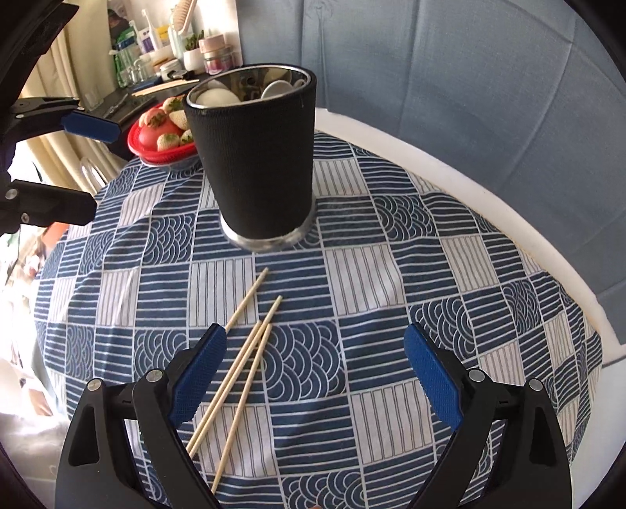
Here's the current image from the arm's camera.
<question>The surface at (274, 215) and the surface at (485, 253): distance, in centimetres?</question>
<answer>Just about 26.9 cm.</answer>
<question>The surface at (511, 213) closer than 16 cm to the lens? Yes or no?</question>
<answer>No</answer>
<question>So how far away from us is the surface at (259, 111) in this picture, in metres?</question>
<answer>Looks like 0.126 m.</answer>
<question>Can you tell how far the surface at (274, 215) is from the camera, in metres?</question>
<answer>That's 0.219 m.</answer>
